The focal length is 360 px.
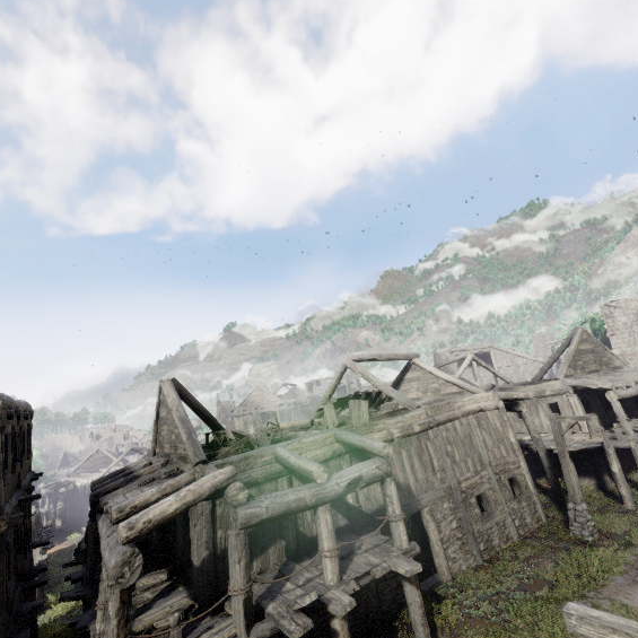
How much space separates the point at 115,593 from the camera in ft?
22.3

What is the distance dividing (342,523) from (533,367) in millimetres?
42963

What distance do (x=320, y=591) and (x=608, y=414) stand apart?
879 inches

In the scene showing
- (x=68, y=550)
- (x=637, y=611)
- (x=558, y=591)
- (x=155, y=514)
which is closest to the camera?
(x=155, y=514)

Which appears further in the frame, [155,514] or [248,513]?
[248,513]

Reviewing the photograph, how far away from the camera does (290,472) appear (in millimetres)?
11224

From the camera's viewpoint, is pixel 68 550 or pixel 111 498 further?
pixel 68 550

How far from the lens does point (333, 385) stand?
20544 millimetres

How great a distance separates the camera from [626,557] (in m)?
12.5

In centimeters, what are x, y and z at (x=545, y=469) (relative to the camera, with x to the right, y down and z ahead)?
(1116, 745, 1800)

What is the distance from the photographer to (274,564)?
10.2 metres

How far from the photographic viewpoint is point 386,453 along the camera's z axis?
10.6 m

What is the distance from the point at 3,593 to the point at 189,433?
5.15 meters

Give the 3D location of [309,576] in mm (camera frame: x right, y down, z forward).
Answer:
(-230, 6515, 9211)

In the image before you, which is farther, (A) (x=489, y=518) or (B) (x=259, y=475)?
(A) (x=489, y=518)

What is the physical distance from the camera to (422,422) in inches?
579

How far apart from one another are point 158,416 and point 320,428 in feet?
22.9

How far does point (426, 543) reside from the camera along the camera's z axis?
15.9 metres

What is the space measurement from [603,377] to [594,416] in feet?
7.77

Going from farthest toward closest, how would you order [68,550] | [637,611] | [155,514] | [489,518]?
1. [68,550]
2. [489,518]
3. [637,611]
4. [155,514]

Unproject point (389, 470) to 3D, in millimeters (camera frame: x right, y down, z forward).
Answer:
(1996, 4353, 10404)

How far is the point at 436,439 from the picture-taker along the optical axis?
14.8m

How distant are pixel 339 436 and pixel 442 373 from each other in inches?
393
